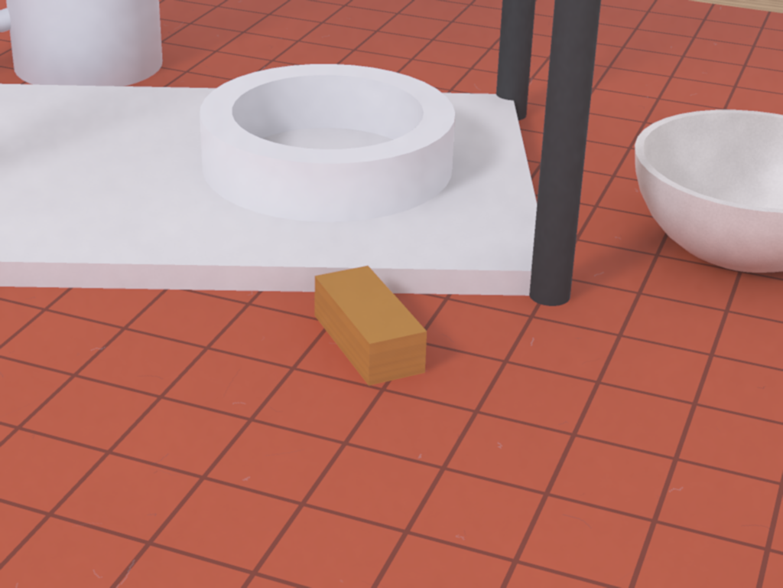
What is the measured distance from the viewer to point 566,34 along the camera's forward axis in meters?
0.44

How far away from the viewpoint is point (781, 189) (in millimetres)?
551

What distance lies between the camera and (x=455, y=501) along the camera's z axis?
39.6 centimetres

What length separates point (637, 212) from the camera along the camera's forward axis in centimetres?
55.8

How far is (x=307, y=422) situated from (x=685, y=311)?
148 mm

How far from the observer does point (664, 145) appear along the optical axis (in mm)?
545

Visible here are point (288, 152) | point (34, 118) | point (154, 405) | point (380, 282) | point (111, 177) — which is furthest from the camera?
point (34, 118)

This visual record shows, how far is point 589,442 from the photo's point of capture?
1.385ft

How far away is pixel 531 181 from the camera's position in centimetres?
55.8

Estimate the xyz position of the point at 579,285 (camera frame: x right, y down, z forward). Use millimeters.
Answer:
(68, -3, 506)

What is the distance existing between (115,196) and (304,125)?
98 millimetres

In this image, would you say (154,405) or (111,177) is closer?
(154,405)

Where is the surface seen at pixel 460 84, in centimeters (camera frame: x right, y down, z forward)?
(3.3, -10.1, 67.3)

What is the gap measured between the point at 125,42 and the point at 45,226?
0.17 metres

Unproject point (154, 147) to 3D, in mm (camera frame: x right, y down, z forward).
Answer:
(-98, -61, 576)

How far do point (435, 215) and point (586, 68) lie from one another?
0.10 m

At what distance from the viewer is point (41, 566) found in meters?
0.37

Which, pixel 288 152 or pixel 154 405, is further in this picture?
pixel 288 152

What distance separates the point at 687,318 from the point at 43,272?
0.743ft

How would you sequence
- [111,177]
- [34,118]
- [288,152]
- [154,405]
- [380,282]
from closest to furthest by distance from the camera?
1. [154,405]
2. [380,282]
3. [288,152]
4. [111,177]
5. [34,118]

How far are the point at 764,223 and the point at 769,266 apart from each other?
0.03 meters

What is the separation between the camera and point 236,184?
20.78 inches

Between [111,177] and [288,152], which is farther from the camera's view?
[111,177]
